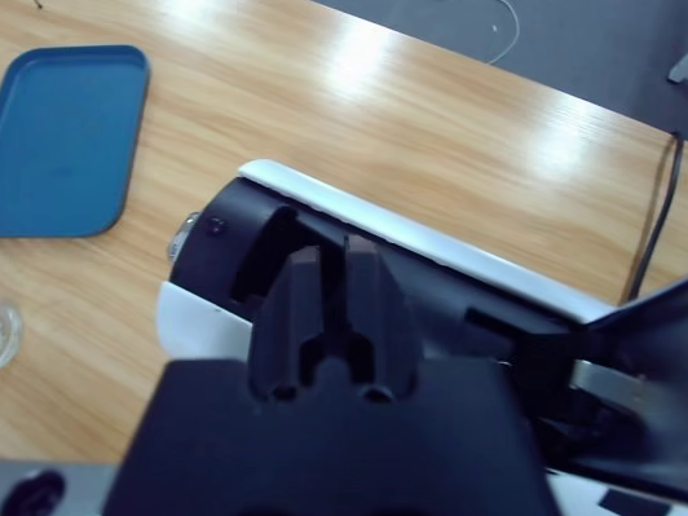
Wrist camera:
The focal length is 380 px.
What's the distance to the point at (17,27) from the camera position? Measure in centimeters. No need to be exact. 47 cm
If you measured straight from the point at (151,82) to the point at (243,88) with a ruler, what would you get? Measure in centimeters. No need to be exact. 11 cm
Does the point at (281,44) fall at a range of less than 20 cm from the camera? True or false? False
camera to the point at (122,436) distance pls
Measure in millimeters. 312 mm
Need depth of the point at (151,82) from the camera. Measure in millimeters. 438 mm
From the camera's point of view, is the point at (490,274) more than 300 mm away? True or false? False
